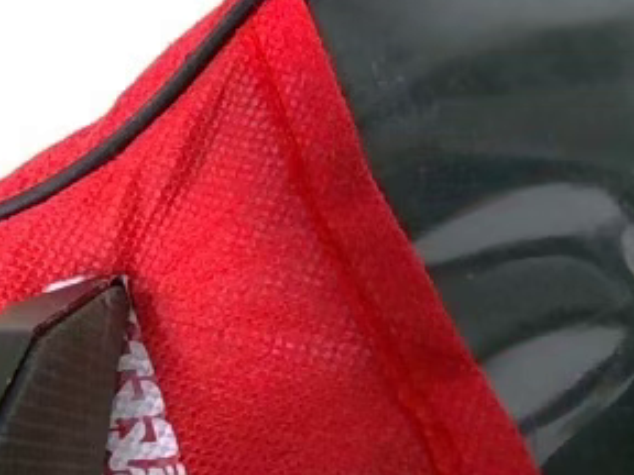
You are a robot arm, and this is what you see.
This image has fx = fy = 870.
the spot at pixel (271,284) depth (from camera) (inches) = 4.0
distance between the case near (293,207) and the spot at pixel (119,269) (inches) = 0.9
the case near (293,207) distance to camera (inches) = 4.1
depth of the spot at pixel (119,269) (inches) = 4.1
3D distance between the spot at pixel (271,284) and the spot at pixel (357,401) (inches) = 0.7
